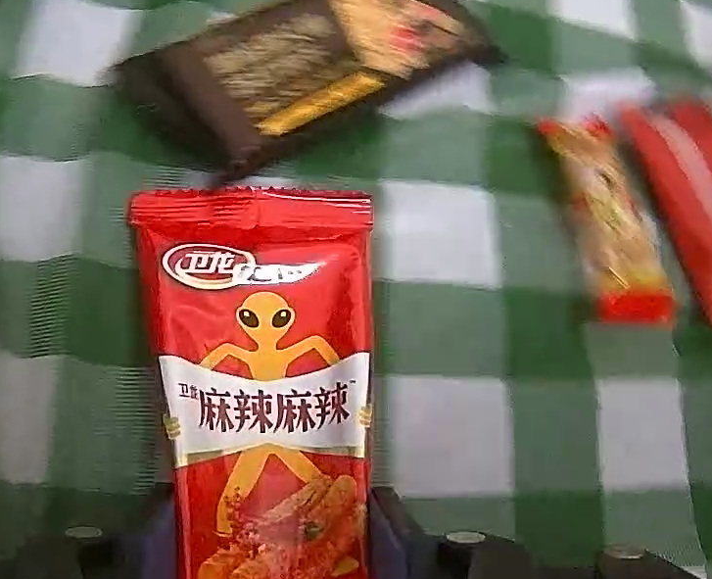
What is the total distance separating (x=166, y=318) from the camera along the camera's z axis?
0.501ft

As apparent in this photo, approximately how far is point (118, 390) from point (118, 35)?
0.365ft

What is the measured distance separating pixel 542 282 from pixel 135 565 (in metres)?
0.151

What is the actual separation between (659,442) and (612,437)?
0.057 feet

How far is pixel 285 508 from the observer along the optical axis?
14.1 cm

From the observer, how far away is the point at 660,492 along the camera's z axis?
19.5cm

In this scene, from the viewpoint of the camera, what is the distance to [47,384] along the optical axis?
16.4cm

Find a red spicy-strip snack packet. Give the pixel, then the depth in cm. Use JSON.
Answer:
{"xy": [261, 398], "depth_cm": 15.0}

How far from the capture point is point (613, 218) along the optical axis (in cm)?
21.1

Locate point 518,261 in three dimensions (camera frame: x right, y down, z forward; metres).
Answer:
(0.048, -0.009, 0.210)

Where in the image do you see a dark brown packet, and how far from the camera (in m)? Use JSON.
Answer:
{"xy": [306, 61], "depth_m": 0.200}

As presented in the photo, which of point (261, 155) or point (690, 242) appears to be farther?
point (690, 242)

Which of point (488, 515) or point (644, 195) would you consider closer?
point (488, 515)

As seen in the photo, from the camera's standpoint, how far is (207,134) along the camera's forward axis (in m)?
0.187

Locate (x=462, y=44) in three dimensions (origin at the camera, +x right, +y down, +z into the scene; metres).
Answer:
(0.035, -0.077, 0.220)

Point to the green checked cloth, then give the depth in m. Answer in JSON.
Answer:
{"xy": [492, 416], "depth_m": 0.191}

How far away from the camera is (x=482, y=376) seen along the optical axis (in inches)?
7.66

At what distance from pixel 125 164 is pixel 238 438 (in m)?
0.089

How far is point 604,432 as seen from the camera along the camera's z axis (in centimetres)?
19.8

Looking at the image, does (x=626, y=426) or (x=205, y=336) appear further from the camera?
(x=626, y=426)
